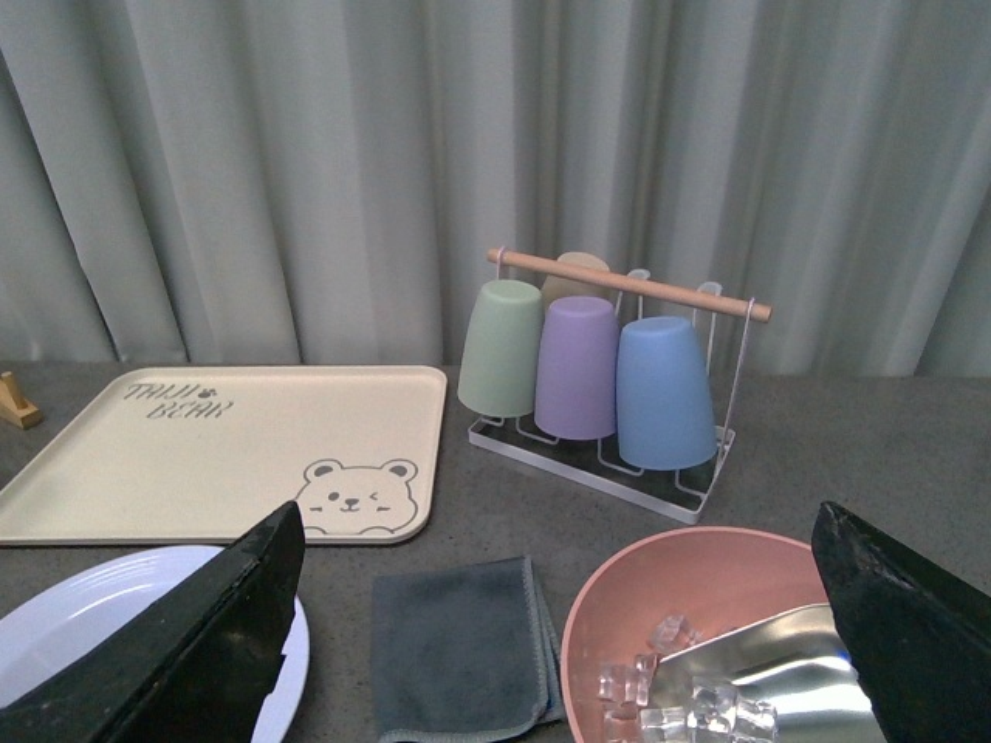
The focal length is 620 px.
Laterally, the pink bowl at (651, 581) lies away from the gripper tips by 8.5 cm right.
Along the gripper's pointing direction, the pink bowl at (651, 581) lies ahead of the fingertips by 18.6 cm.
